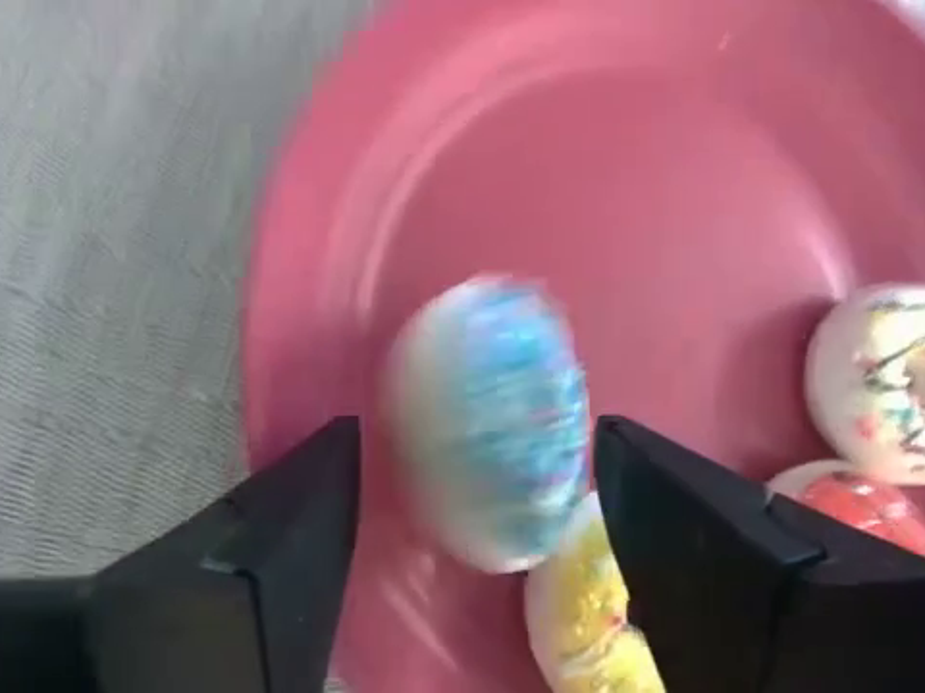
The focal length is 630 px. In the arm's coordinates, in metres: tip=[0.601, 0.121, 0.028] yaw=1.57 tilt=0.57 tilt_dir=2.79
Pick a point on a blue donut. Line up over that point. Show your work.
Blue donut: at (490, 418)
Going straight down, the gripper lands at: (492, 452)
Error right in the image: about -0.003 m
Error up in the image: about 0.006 m
Image right, in the arm's axes = (cos(yaw), sin(yaw)) = (cos(1.57), sin(1.57)) = (0.001, 1.000)
Image up, in the arm's axes = (-sin(yaw), cos(yaw)) = (-1.000, 0.001)
Move = error right * image right + error up * image up = -0.003 * (0.001, 1.000) + 0.006 * (-1.000, 0.001) = (-0.006, -0.003) m
New position = tip + move = (0.601, 0.121) + (-0.006, -0.003) = (0.595, 0.118) m
Length of the move = sqrt((-0.006)^2 + (-0.003)^2) = 0.007 m
Already lined up (within 0.02 m)? 0.007 < 0.02, so yes
